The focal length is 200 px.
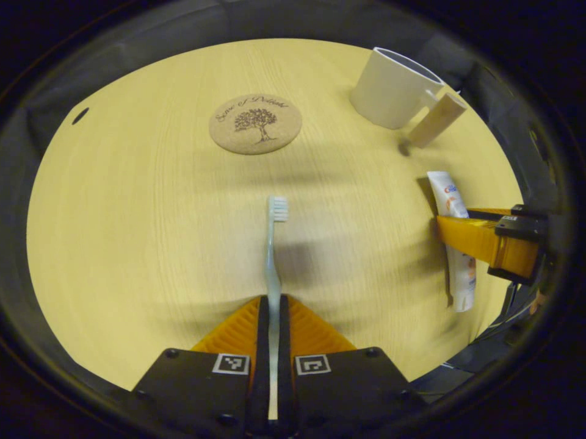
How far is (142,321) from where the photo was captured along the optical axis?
12.4 cm

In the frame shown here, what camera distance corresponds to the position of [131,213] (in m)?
0.144

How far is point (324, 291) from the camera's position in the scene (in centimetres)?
15.1

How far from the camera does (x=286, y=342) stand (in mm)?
75

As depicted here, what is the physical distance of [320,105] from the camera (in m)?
0.190

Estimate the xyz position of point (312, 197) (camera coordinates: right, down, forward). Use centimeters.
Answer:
(1.7, -2.1, 16.5)

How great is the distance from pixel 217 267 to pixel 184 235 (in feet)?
0.140

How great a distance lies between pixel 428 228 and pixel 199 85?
0.347 meters

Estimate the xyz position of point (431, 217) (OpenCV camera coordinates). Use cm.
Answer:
(15.4, -0.4, 17.7)

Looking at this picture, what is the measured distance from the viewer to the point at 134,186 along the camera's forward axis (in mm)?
149

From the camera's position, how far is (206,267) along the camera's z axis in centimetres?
14.4

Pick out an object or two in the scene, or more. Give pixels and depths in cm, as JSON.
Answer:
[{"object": "desktop", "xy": [139, 244], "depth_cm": 13.9}]

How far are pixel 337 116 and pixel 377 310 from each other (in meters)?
0.231

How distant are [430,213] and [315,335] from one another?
18.6 cm

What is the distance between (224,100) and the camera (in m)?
0.179
